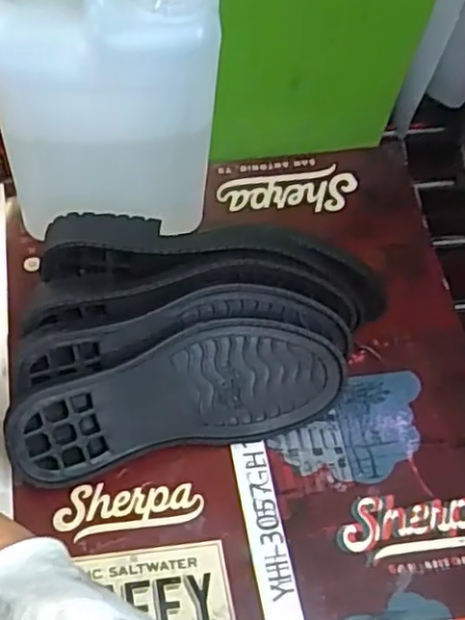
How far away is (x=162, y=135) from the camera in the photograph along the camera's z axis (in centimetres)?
41.6

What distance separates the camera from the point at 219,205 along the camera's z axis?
540 millimetres

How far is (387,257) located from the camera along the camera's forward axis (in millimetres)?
522

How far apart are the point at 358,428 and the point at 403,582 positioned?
0.329 feet

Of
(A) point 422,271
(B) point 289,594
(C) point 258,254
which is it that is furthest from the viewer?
(A) point 422,271

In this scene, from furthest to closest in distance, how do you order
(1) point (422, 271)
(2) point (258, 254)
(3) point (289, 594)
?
(1) point (422, 271) → (2) point (258, 254) → (3) point (289, 594)

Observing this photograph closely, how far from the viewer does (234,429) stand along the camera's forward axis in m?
0.423

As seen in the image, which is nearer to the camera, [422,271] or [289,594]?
[289,594]

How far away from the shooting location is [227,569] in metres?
0.379

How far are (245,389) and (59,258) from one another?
140 millimetres

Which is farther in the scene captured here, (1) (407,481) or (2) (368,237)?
(2) (368,237)

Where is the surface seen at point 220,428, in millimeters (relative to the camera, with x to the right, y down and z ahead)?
(-7, 75, 421)

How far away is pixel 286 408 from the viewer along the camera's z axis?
1.404ft

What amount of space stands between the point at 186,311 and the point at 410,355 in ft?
0.548

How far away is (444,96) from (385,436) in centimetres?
31.6

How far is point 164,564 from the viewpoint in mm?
377

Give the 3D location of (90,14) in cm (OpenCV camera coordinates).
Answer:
(-7.4, -15.1, 36.7)

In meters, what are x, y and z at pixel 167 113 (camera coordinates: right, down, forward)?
(-0.039, -0.112, 0.406)

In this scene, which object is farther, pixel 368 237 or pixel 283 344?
pixel 368 237

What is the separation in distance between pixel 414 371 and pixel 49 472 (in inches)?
9.99

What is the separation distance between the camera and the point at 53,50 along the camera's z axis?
372 millimetres

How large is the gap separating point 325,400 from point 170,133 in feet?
0.616

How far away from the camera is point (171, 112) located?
1.334 feet
